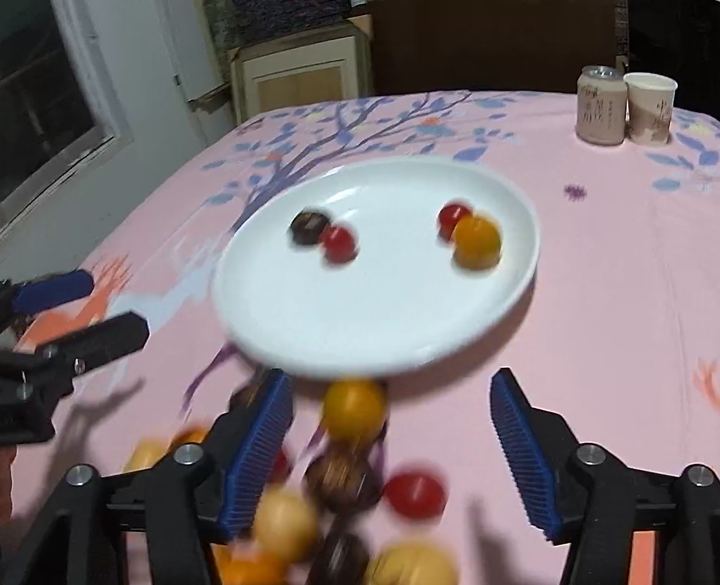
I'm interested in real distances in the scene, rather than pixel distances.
Please determine how far apart the spot at pixel (401, 452) and the spot at pixel (578, 459) are. Answer in a sentence.
Answer: My estimate is 6.1in.
From where this photo was taken, how far away is the spot at pixel (57, 193)? Answer in a sentence.
Answer: I'd say 40.8in.
What's the z-distance of the spot at pixel (637, 366) from the camera? Answer in a sentence.
Answer: The depth is 8.1in.
What's the camera's distance to the spot at pixel (297, 359)? Tell me briefly.
Answer: Close to 9.2in.
I need to know which is nearer the camera, the spot at pixel (578, 459) or the spot at pixel (401, 452). Tell me briefly.
Answer: The spot at pixel (578, 459).
Depth to the spot at pixel (683, 469), please. Answer in a sentence.
Answer: It's 5.9in away.
Is the spot at pixel (363, 387) at less than 13in from the camera? Answer yes or no.
Answer: yes
